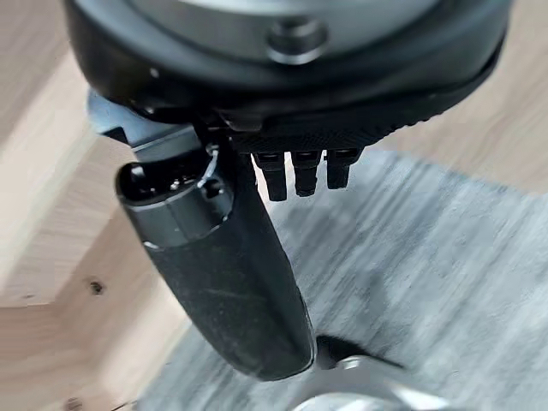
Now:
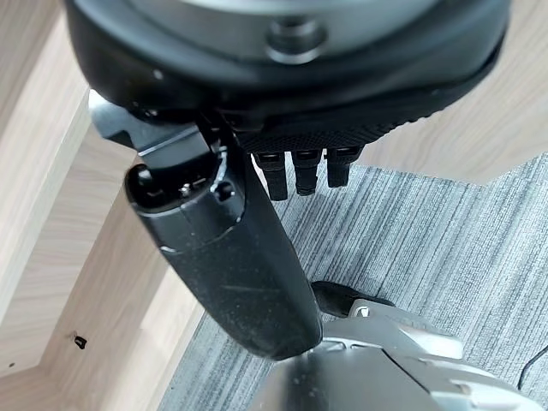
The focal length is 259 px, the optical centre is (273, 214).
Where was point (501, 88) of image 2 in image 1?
out of view
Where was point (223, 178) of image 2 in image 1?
moved
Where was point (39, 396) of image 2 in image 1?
[48, 333]
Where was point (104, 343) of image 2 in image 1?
[121, 293]
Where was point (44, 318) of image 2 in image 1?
[67, 257]
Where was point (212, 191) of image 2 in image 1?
moved
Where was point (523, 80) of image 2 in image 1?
out of view
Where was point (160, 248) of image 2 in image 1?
on the gripper
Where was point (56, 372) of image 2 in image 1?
[67, 314]
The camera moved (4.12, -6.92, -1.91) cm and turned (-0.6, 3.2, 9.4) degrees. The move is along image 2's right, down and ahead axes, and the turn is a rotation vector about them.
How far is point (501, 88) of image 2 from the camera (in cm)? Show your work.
Match in image 1: out of view, so can't triangulate
Depth by eye: about 23.1 cm
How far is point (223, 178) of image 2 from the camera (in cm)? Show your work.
Match in image 1: it moved, so can't triangulate
Depth by eye: about 7.0 cm
